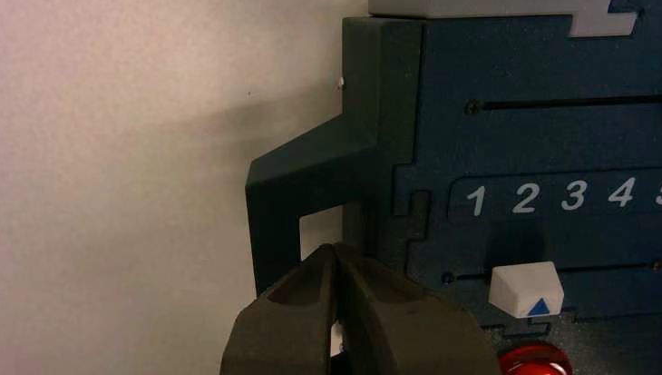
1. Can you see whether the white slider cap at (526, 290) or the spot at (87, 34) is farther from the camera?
spot at (87, 34)
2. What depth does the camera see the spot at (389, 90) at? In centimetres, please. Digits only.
10.0
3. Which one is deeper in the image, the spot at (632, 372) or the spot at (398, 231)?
spot at (632, 372)
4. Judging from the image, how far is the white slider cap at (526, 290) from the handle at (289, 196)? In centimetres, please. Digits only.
7.1
